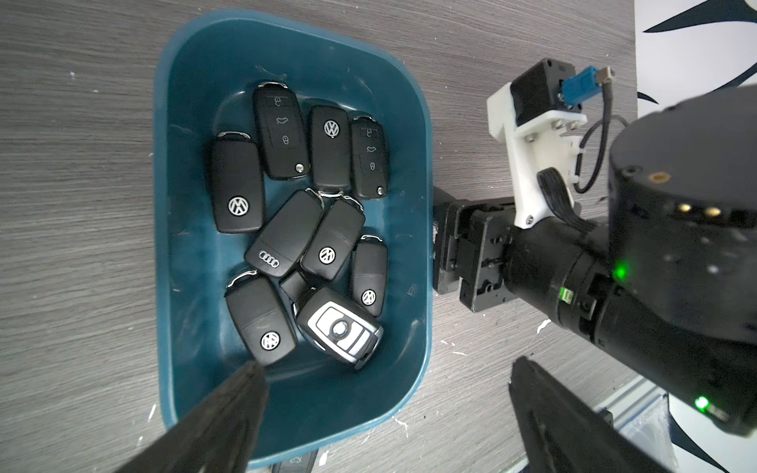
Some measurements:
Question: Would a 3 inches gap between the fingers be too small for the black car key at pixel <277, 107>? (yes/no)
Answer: no

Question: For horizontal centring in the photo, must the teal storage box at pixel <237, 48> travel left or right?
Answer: right

